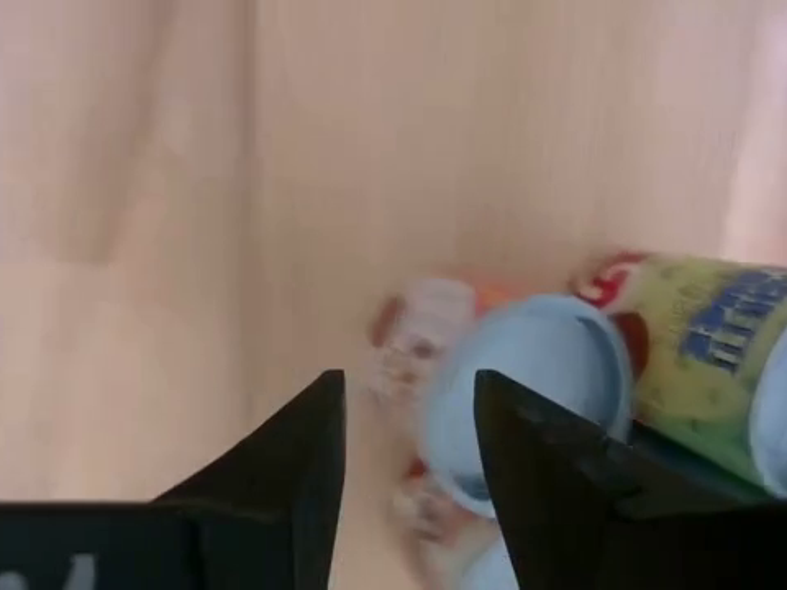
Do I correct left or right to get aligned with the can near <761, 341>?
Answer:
Easy: right.
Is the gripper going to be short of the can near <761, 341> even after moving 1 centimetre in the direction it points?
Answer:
Yes.
